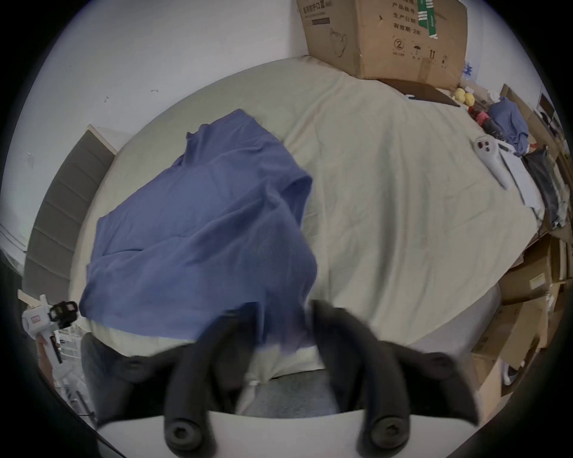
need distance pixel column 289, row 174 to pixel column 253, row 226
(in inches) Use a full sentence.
The distance from pixel column 289, row 174 to pixel column 253, row 226 is 3.3 inches.
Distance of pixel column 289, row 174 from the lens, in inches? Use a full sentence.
In camera coordinates, pixel column 289, row 174 has a depth of 8.6 inches.
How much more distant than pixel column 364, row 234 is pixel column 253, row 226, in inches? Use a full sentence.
Pixel column 253, row 226 is more remote from the camera than pixel column 364, row 234 by 1.8 inches.
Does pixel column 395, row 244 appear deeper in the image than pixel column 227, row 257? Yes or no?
no
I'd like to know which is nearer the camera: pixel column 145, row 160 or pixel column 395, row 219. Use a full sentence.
Looking at pixel column 145, row 160 and pixel column 395, row 219, the camera sits closer to pixel column 395, row 219.
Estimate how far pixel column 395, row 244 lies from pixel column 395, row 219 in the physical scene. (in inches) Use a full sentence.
The direct distance between pixel column 395, row 219 and pixel column 395, row 244 works out to 1.2 inches.
